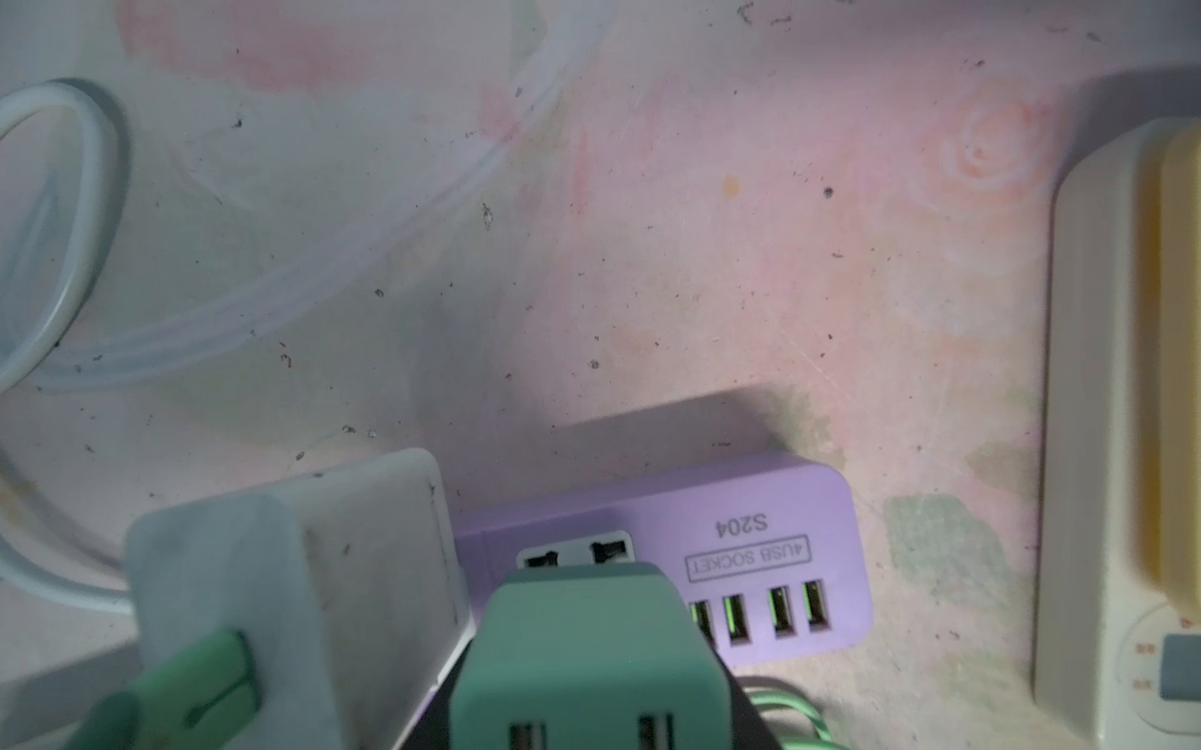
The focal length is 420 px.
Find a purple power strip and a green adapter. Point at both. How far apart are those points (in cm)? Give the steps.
Purple power strip: pixel (744, 527), depth ≈ 11.6 cm
Green adapter: pixel (590, 665), depth ≈ 6.2 cm
Offset across the image ≈ 4.3 cm
Depth offset = 11.6 − 6.2 = 5.4 cm
Distance = √(offset across the image² + depth offset²) = √(4.3² + 5.4²) = 6.9 cm
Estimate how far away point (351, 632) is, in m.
0.076
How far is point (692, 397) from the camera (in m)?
0.144
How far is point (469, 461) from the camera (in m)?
0.150
